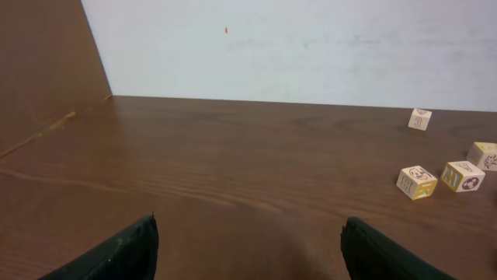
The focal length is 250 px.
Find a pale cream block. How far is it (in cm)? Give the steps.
Location: (420, 116)
Endpoints: (416, 128), (423, 109)
Apparent span = √((423 − 416)² + (128 − 109)²) = 20 px
Real span ≈ 3.8 cm
Depth = focal length × real span ÷ apparent span = 250 × 3.8 ÷ 20 = 47.5 cm
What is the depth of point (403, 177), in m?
0.34
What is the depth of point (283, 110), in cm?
58.8
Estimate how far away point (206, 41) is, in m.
0.59
